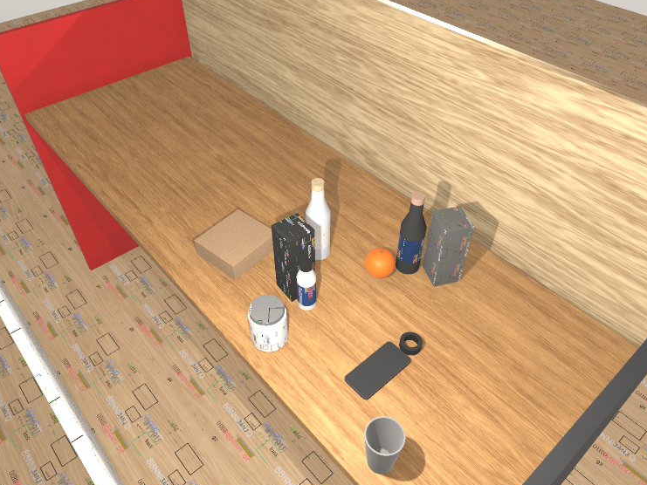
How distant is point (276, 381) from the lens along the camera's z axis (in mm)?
1137

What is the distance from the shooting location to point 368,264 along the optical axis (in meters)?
1.31

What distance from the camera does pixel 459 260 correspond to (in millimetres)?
1275

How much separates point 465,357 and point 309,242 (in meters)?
0.42

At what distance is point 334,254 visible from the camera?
1400mm

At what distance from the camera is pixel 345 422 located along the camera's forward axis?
1.07 metres

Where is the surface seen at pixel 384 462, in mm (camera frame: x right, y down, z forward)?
(107, 386, 949)

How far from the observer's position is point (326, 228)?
1321mm

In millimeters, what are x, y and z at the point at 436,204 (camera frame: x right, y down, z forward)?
(314, -106, 1505)

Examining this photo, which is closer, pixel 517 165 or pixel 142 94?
pixel 517 165

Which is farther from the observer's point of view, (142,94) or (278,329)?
(142,94)

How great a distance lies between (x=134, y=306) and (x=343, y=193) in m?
1.21

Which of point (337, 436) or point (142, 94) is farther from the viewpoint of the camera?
point (142, 94)

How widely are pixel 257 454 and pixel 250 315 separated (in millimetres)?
927

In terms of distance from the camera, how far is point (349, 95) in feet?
5.13

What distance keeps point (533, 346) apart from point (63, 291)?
1.98 meters

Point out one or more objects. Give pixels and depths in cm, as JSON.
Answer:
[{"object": "jar", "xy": [268, 323], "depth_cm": 111.5}, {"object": "bottle", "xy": [320, 219], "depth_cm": 128.7}]

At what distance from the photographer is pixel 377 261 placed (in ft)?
4.25
